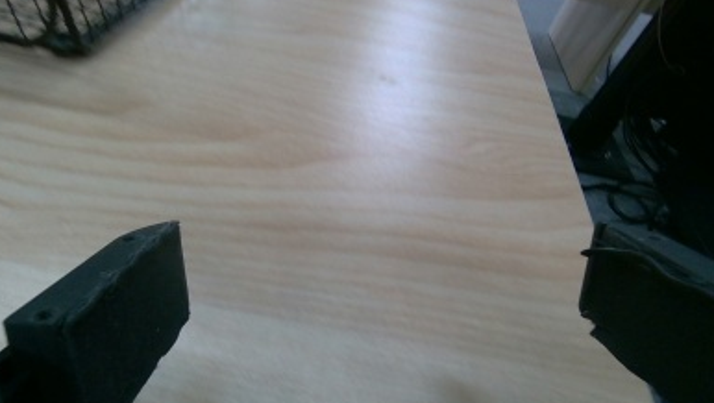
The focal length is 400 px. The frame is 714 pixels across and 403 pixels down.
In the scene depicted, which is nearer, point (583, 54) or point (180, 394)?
point (180, 394)

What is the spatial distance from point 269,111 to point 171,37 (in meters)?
0.082

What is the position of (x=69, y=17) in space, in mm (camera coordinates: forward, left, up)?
(177, 128, 82)

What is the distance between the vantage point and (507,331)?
0.129 meters

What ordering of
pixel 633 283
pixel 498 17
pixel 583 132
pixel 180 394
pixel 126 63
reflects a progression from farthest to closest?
pixel 583 132 → pixel 498 17 → pixel 126 63 → pixel 180 394 → pixel 633 283

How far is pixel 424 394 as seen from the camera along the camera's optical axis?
112mm

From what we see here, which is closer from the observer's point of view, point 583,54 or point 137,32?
point 137,32

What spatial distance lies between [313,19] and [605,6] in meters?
1.732

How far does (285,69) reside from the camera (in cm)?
21.2

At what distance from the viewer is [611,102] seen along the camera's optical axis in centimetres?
127.8

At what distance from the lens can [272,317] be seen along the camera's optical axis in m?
0.120

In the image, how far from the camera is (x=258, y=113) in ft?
0.600

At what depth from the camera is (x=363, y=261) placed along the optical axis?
13.9cm

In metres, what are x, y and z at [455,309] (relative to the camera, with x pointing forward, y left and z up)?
(0.132, -0.032, -0.035)

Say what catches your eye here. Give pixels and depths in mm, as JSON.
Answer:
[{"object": "basket", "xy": [54, 19], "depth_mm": 182}]

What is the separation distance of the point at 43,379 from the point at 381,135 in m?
0.153

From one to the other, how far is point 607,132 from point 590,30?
541 mm

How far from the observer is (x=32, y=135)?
0.153 m
